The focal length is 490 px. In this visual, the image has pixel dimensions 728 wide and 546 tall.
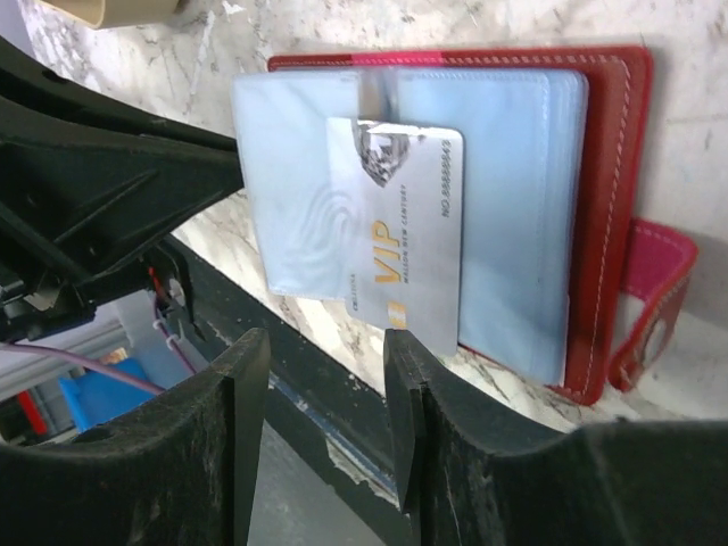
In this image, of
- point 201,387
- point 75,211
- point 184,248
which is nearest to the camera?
point 201,387

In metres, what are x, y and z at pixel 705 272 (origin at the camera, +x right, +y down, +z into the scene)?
(0.082, 0.000, 0.119)

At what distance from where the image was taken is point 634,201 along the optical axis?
12.5 centimetres

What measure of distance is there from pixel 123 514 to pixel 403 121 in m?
0.14

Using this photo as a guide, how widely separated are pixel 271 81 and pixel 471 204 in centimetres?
8.4

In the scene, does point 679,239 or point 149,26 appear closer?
point 679,239

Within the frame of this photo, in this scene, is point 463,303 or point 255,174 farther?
point 255,174

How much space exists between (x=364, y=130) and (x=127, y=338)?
0.75 m

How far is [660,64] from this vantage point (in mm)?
110

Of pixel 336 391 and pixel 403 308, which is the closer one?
pixel 403 308

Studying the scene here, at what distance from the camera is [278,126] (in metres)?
0.18

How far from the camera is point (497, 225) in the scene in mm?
148

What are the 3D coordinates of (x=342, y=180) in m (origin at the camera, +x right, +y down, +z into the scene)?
(-0.008, -0.035, 0.185)

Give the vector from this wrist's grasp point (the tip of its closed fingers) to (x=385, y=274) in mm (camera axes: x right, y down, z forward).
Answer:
(19, -19, 45)

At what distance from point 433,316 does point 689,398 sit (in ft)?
0.27

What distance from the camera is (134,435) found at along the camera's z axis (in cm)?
6.9

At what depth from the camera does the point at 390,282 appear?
0.19m

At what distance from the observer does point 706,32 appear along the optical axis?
102mm

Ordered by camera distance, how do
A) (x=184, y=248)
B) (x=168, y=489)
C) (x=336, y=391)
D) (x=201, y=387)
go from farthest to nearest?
(x=184, y=248)
(x=336, y=391)
(x=201, y=387)
(x=168, y=489)

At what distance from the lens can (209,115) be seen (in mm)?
284

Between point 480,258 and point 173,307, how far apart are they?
1.319 feet

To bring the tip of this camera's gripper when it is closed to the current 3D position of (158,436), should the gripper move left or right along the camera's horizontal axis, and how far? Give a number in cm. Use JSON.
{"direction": "left", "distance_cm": 1.8}

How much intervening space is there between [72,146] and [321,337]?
159 millimetres

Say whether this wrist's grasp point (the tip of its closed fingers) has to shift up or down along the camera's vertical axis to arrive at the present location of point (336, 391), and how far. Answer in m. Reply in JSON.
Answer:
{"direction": "down", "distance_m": 0.052}

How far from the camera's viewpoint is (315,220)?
0.650 ft

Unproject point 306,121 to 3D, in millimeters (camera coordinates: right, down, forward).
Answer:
(-21, -55, 178)

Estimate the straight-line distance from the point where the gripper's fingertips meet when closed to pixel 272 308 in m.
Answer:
0.18
